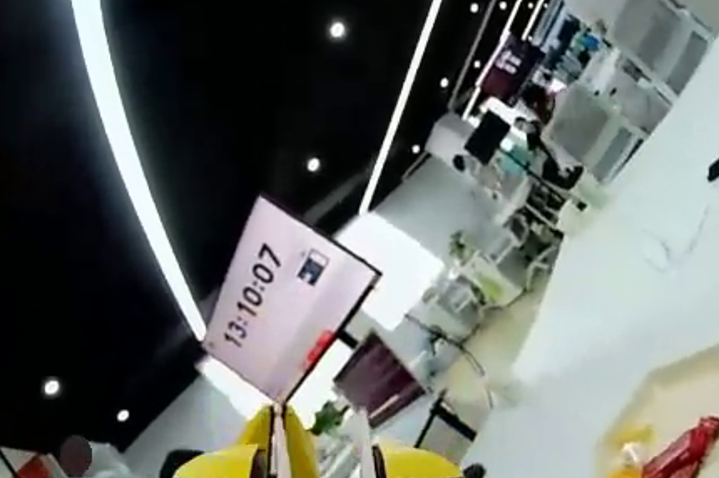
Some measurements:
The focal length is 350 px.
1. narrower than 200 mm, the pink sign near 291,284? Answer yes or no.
no
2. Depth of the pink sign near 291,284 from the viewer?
The pink sign near 291,284 sits 886 mm from the camera.
